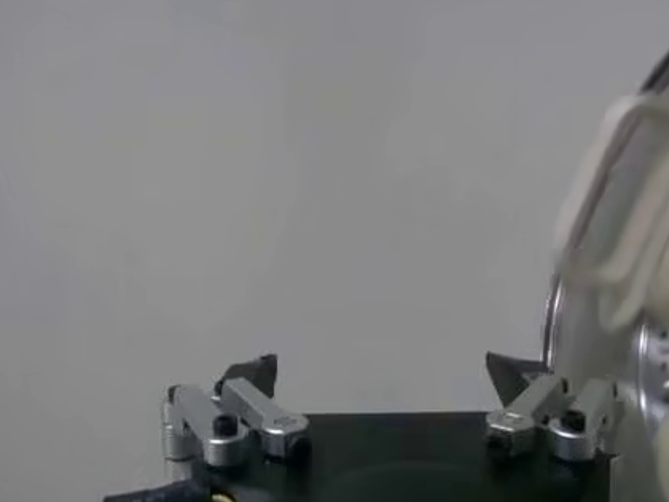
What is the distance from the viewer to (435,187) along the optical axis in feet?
1.911

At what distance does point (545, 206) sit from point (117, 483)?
0.640 metres

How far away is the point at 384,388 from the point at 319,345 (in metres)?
0.095

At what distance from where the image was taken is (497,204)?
1.902ft

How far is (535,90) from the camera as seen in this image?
0.552 meters

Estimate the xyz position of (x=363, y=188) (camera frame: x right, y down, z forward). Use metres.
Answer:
(0.034, -0.070, 0.591)

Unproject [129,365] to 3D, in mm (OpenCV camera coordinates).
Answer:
(-253, 142, 660)

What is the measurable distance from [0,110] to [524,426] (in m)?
0.672

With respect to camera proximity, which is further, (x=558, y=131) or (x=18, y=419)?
(x=18, y=419)

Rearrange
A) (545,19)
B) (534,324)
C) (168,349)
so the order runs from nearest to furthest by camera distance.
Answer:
(545,19) < (534,324) < (168,349)

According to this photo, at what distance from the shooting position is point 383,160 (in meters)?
0.582

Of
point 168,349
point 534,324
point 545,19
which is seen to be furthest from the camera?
point 168,349

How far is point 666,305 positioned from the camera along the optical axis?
31.0 centimetres

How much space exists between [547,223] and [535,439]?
464 millimetres

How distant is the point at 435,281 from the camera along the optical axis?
1.979 ft

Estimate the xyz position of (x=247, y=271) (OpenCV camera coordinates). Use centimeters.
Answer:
(-10.2, 2.4, 62.3)

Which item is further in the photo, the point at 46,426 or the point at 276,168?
the point at 46,426

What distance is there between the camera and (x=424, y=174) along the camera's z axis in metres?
0.581

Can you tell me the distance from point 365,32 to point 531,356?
41.4 cm

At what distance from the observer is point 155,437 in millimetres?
677

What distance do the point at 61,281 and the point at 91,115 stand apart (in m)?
0.203

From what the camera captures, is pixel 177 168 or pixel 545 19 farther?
pixel 177 168

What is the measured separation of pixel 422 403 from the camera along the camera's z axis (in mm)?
633
